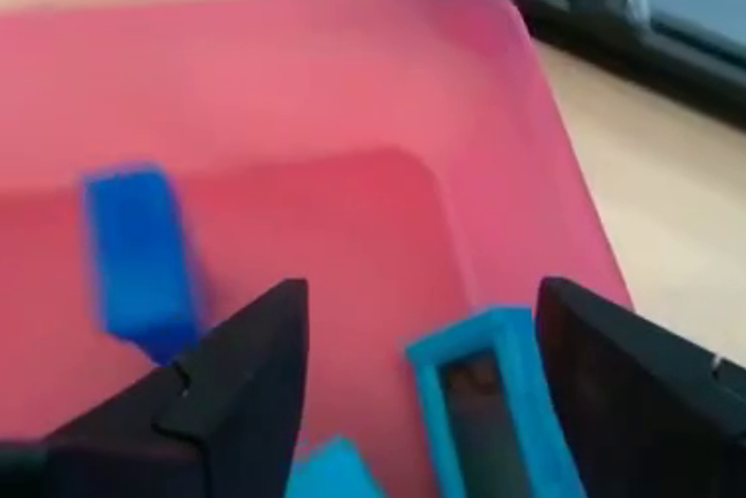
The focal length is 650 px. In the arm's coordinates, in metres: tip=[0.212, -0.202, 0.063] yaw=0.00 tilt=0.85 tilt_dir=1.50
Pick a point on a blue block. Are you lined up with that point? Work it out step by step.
Blue block: at (131, 203)
Where the gripper would land if lowered vertically: (384, 397)
Error right in the image ≈ -0.058 m
Error up in the image ≈ 0.025 m
Image right, in the arm's axes = (cos(yaw), sin(yaw)) = (cos(0.00), sin(0.00)) = (1.000, 0.000)
Image up, in the arm's axes = (-sin(yaw), cos(yaw)) = (0.000, 1.000)
Move = error right * image right + error up * image up = -0.058 * (1.000, 0.000) + 0.025 * (0.000, 1.000) = (-0.058, 0.025) m
Goal = tip + move = (0.212, -0.202) + (-0.058, 0.025) = (0.154, -0.177) m
Distance to move = sqrt((-0.058)^2 + 0.025^2) = 0.063 m
Lined up (within 0.02 m)? 0.063 >= 0.02, so no
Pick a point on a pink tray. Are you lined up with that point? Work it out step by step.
Pink tray: at (336, 104)
Where the gripper would land if lowered vertically: (384, 397)
Error right in the image ≈ -0.017 m
Error up in the image ≈ 0.082 m
Image right, in the arm's axes = (cos(yaw), sin(yaw)) = (cos(0.00), sin(0.00)) = (1.000, 0.000)
Image up, in the arm's axes = (-sin(yaw), cos(yaw)) = (0.000, 1.000)
Move = error right * image right + error up * image up = -0.017 * (1.000, 0.000) + 0.082 * (0.000, 1.000) = (-0.017, 0.082) m
Goal = tip + move = (0.212, -0.202) + (-0.017, 0.082) = (0.195, -0.120) m
Distance to move = sqrt((-0.017)^2 + 0.082^2) = 0.084 m
Lined up (within 0.02 m)? 0.084 >= 0.02, so no
